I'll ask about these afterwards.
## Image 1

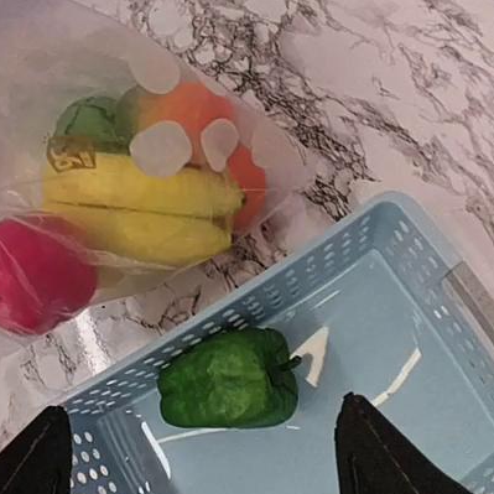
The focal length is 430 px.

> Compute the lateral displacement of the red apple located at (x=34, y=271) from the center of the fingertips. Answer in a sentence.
Relative to the jaws, the side-to-side position of the red apple located at (x=34, y=271) is 8.5 centimeters to the left.
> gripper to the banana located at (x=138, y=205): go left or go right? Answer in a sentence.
To reach the banana located at (x=138, y=205), the hand has to go left.
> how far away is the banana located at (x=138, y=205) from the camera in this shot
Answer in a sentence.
From the viewpoint of this photo, the banana located at (x=138, y=205) is 22.4 centimeters away.
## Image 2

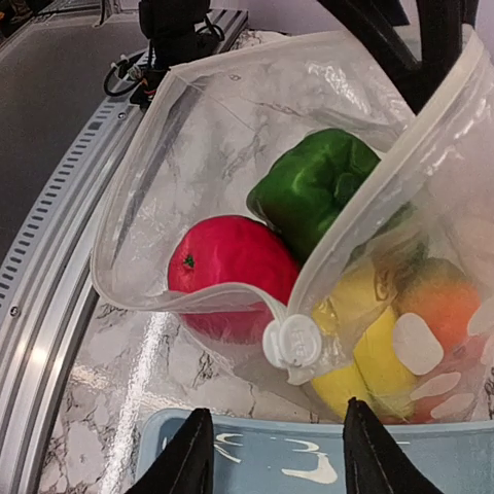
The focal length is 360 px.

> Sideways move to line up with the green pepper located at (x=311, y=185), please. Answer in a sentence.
To be in line with the green pepper located at (x=311, y=185), the fingertips should slide 1.9 centimeters to the right.
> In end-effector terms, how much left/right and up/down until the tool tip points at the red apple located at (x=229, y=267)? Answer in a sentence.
The planar move that aligns the end effector with the red apple located at (x=229, y=267) is 2.1 centimeters to the left and 0.2 centimeters up.
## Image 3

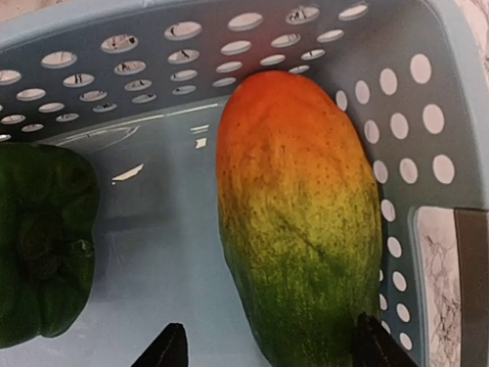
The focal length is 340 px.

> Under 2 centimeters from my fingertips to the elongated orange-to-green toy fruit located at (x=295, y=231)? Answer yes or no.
No
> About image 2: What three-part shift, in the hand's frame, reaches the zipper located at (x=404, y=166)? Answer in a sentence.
Your fingertips get to the zipper located at (x=404, y=166) if you move the hand 3.2 centimeters to the right, 6.9 centimeters up and 2.1 centimeters forward.
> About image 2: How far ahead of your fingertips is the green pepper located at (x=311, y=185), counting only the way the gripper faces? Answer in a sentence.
The remaining forward travel before the fingers are even with the green pepper located at (x=311, y=185) is 10.9 centimeters.
